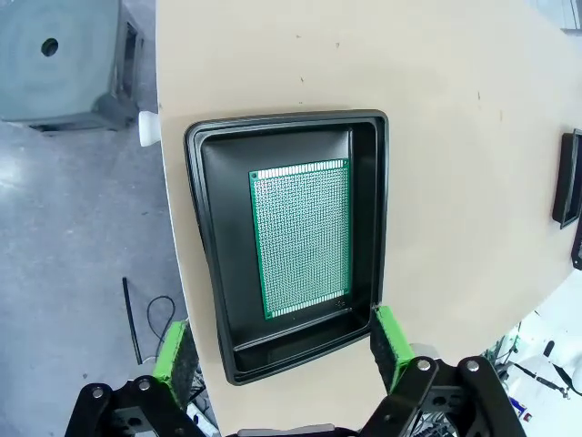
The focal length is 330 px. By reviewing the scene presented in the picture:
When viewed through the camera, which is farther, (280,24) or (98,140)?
(98,140)

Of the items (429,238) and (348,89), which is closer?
(348,89)

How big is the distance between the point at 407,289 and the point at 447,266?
66 mm

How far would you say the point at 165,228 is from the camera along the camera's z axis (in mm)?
1042

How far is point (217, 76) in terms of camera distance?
19.0cm

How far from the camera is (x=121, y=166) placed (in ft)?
3.031

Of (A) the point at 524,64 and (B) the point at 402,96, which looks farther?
(A) the point at 524,64

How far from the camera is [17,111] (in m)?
0.421

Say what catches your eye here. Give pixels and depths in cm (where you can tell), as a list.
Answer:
- BCB [303,237]: 24.9 cm
- thin black cable [151,313]
- ESD tray [227,290]
- grey box [64,64]: 43.4 cm

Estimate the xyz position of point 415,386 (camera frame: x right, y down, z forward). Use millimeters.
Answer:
(38, 49, 85)

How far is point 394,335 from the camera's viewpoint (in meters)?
0.113

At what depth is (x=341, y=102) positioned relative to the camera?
23.2cm

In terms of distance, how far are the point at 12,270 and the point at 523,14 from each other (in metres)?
1.466

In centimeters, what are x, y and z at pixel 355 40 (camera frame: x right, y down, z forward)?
(5.0, -14.0, 22.2)

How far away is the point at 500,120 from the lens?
32.9 cm

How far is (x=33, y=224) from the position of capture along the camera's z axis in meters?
0.837

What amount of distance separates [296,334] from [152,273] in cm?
93.5

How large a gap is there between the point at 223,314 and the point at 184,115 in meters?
0.130
